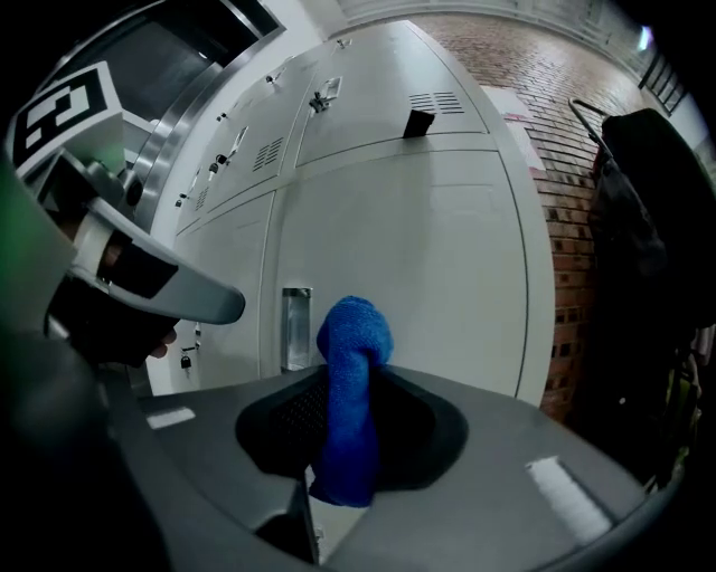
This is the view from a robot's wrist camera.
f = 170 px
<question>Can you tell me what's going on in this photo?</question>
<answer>A wide fisheye view shows a gripper with a fuzzy blue cloth-like item at its front, facing pale metal lockers beside a brick-patterned floor.</answer>
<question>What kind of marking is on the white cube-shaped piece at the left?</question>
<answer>A black-and-white square marker pattern</answer>
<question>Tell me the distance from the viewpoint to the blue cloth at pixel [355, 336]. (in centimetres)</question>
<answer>8.7 cm</answer>
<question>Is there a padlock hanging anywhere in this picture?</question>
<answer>Yes, there are small padlocks on some of the doors.</answer>
